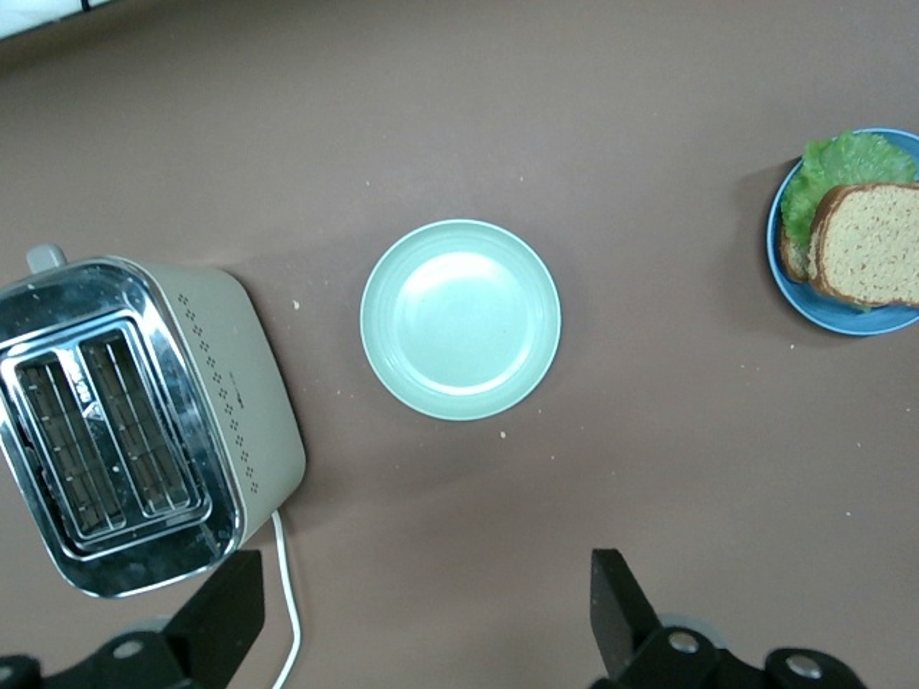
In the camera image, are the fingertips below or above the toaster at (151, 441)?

The fingertips appear below the toaster at (151, 441) in the camera image.

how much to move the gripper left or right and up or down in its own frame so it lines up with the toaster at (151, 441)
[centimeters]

Move the gripper 23.7cm left and 3.3cm down.

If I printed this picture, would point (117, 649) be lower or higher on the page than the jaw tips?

In the picture, point (117, 649) appears lower than the jaw tips.

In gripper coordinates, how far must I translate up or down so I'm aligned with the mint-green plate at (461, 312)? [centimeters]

The gripper should go 6.6cm up.

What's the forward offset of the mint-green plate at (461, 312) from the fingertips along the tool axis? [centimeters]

About 41.2cm, forward only.

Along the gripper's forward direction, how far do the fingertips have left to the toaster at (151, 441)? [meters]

The toaster at (151, 441) is 0.269m ahead.

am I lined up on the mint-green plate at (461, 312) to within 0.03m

nope

